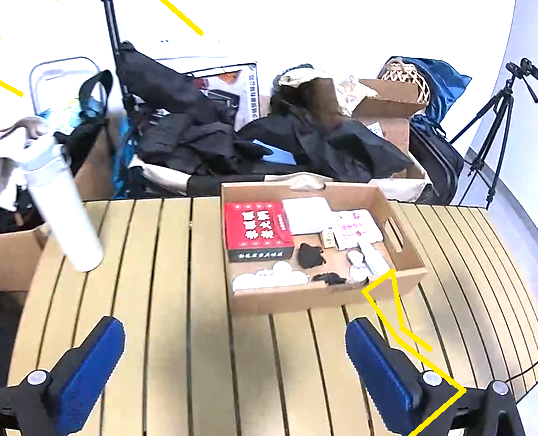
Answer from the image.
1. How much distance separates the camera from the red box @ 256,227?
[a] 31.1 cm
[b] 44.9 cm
b
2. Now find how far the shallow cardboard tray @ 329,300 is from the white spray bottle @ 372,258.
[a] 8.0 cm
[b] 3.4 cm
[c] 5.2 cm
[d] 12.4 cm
d
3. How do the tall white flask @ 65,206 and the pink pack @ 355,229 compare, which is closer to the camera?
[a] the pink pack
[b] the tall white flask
b
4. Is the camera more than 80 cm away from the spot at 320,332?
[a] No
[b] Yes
a
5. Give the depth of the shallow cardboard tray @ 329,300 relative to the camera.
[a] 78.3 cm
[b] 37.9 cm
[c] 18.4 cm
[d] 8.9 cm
b
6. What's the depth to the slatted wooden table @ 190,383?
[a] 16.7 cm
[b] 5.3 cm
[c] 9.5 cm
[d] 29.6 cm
d
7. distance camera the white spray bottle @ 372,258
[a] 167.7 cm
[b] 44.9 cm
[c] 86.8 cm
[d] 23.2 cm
b
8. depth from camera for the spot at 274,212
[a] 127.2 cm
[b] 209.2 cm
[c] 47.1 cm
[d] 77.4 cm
c
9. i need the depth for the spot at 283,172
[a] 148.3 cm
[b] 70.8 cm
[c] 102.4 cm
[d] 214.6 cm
b
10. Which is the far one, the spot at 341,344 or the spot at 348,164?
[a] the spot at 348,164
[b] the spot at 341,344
a
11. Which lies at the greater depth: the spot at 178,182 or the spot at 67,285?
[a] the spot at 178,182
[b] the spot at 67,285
a
